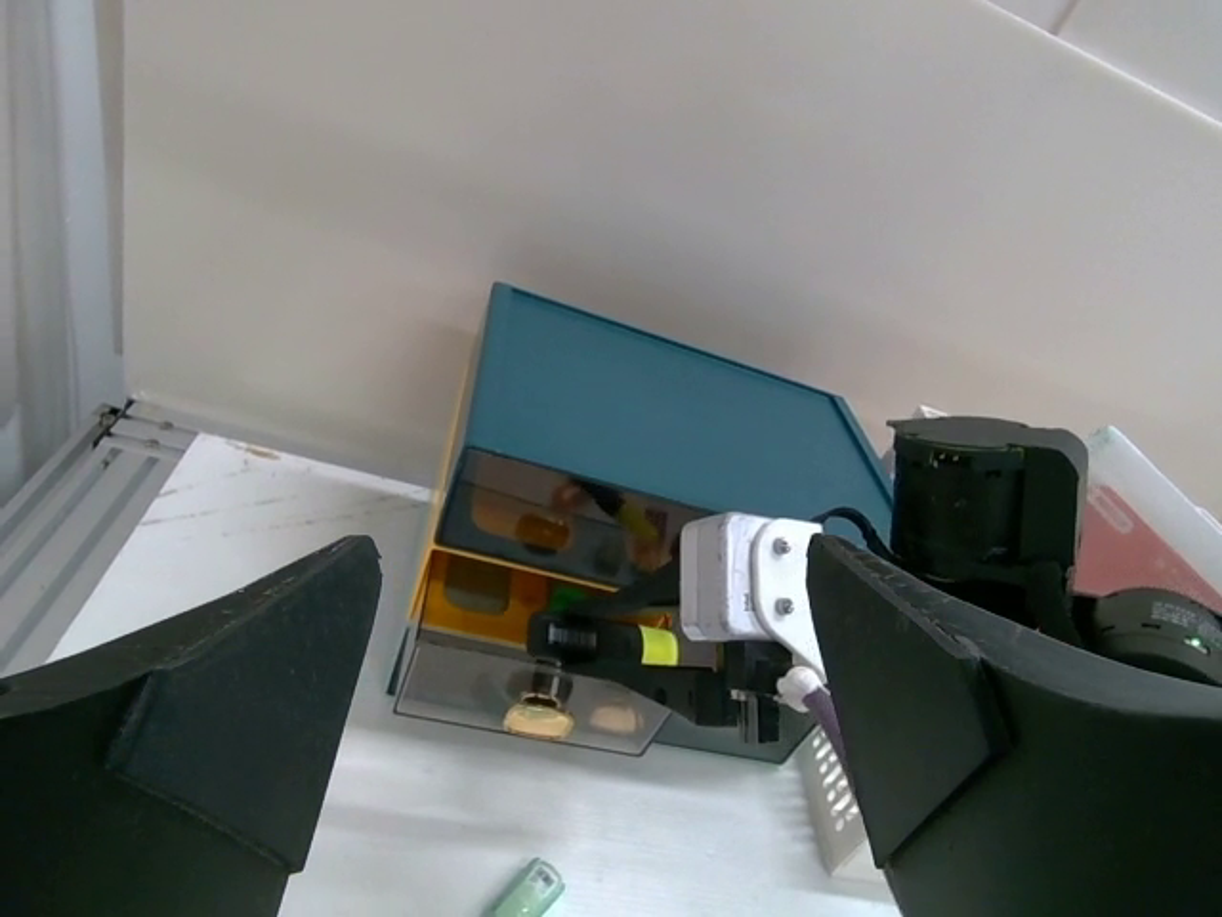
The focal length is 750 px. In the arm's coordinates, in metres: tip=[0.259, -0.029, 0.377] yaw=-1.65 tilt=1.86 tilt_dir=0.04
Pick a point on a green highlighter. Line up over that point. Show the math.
Green highlighter: pixel (537, 889)
Going straight down, the gripper lands: below the image
Gap right in the image ≈ 0.093 m
Gap up in the image ≈ 0.123 m
Image right, in the arm's axes = (cos(yaw), sin(yaw)) = (cos(-1.65), sin(-1.65)) = (-0.079, -0.997)
Image up, in the arm's axes = (-sin(yaw), cos(yaw)) = (0.997, -0.079)
Move = gap right * image right + gap up * image up = 0.093 * (-0.079, -0.997) + 0.123 * (0.997, -0.079) = (0.115, -0.102) m
New position = tip + move = (0.259, -0.029) + (0.115, -0.102) = (0.374, -0.131) m
Distance to move = sqrt(0.115^2 + (-0.102)^2) = 0.154 m
Lined up before the move (within 0.02 m)? 0.154 >= 0.02, so no
